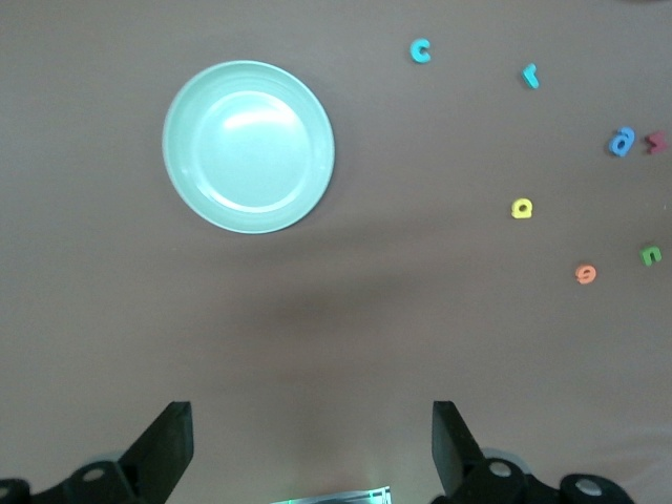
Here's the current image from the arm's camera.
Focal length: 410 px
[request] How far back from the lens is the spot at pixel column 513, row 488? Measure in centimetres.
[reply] about 9.7cm
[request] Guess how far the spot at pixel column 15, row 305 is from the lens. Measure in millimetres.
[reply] about 529mm
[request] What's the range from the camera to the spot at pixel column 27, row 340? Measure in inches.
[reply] about 21.3in
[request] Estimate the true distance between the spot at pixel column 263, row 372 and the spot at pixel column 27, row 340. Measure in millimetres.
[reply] about 317mm
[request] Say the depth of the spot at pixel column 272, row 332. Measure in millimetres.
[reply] about 560mm
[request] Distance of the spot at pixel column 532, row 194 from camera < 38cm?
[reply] nope
